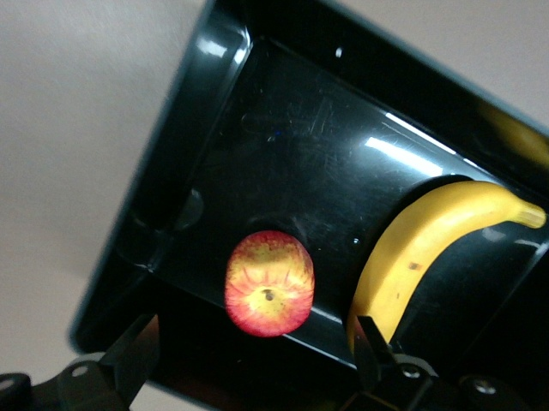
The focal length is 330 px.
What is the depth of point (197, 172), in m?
0.274
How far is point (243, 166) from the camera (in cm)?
27.2
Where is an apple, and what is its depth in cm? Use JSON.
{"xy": [269, 280], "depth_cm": 22.4}
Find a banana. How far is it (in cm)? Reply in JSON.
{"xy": [458, 209], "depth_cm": 24.3}
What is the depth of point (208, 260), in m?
0.293
